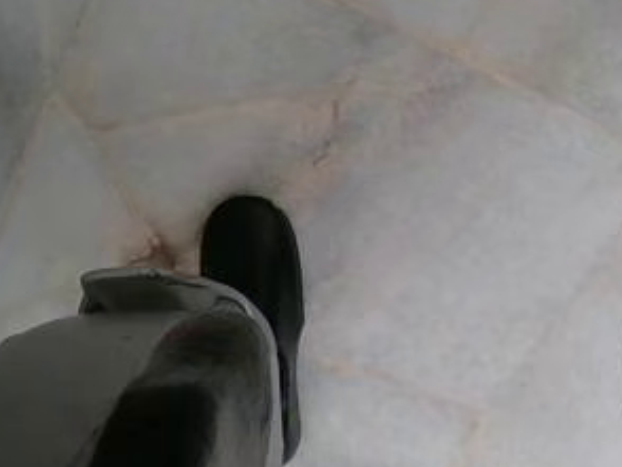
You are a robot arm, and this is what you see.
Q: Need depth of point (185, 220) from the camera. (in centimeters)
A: 63.9
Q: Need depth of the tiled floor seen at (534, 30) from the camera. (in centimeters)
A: 62.1
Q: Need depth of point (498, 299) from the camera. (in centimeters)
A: 63.4
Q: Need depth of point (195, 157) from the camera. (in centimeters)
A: 63.5
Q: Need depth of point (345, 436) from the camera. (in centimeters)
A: 64.6
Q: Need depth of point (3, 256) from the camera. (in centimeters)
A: 64.6
